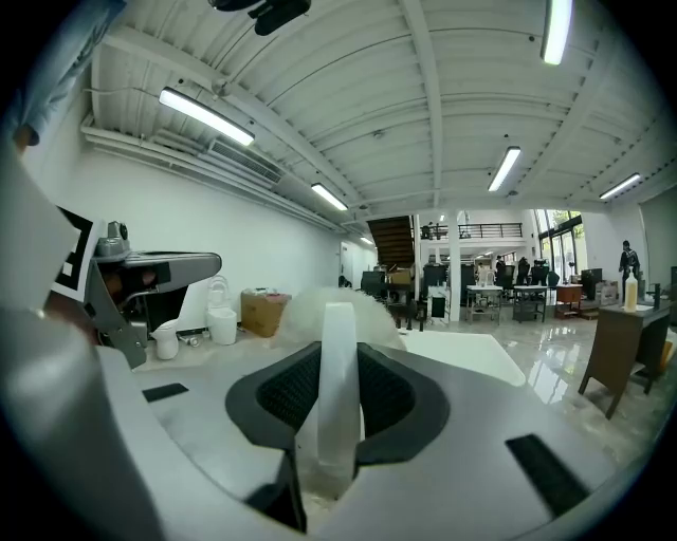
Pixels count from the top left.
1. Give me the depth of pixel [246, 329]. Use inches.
Its depth is about 105.5 in.
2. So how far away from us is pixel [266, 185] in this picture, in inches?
Roughly 105.9 in from the viewpoint.
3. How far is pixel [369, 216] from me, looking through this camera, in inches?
Close to 173.3 in.
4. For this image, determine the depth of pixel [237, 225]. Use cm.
I'd say 279.1 cm.
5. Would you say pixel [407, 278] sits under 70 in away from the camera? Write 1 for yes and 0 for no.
0
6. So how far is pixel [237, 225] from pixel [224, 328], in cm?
About 193.9 cm, straight-line.
